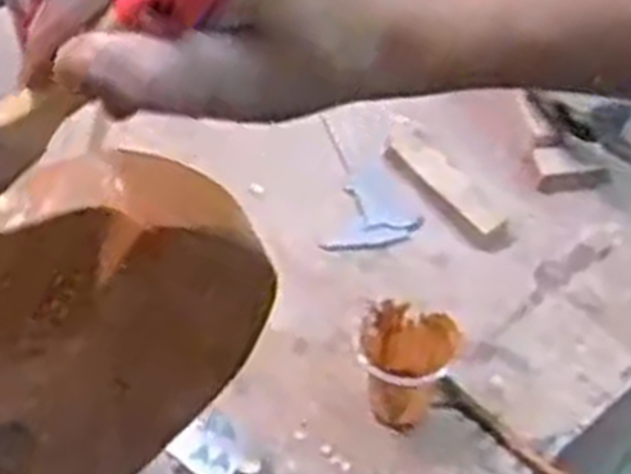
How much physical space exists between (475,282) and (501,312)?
0.031 meters

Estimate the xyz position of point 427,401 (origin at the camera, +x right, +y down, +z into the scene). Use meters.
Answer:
(0.079, 0.117, 0.858)

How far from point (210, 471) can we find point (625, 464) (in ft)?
2.758

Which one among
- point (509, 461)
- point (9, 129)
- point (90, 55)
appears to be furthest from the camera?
point (509, 461)

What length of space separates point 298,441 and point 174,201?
0.398 meters

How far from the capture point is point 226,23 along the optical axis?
0.358 metres

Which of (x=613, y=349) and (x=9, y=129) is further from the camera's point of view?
(x=613, y=349)

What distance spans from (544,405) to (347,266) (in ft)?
0.600

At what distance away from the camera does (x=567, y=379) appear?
0.883 meters

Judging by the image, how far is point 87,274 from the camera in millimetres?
467

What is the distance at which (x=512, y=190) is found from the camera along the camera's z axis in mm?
965

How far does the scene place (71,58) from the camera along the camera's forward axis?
0.354 m

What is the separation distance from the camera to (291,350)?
893 mm

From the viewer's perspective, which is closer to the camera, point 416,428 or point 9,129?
point 9,129

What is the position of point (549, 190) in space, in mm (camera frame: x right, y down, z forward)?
(185, -37, 967)

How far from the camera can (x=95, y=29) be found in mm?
354

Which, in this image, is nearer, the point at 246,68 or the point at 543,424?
the point at 246,68

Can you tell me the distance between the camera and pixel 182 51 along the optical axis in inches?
14.01

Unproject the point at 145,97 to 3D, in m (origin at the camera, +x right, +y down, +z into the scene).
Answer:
(-0.051, -0.042, 0.356)

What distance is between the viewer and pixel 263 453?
83.5 cm

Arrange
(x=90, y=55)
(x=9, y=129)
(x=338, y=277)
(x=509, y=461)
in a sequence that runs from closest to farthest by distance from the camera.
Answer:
(x=90, y=55)
(x=9, y=129)
(x=509, y=461)
(x=338, y=277)

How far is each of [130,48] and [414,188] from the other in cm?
62.1

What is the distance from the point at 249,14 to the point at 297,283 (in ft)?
1.854
